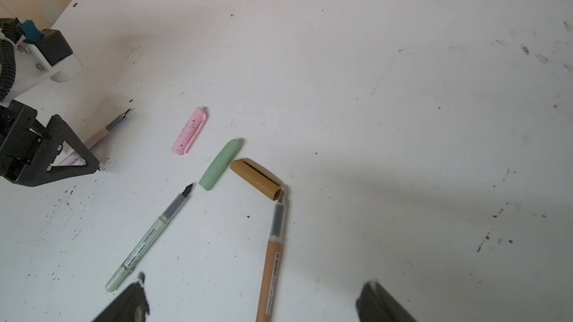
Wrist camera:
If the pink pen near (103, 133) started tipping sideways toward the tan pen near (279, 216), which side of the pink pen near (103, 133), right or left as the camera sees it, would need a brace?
right
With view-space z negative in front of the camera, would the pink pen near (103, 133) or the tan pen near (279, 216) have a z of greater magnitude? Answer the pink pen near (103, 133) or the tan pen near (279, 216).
the pink pen
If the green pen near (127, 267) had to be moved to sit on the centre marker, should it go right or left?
right
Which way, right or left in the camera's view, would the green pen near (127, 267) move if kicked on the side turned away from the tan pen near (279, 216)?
right
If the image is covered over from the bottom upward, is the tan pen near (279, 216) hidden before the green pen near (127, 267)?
no
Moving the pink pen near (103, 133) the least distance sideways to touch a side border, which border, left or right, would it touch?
left
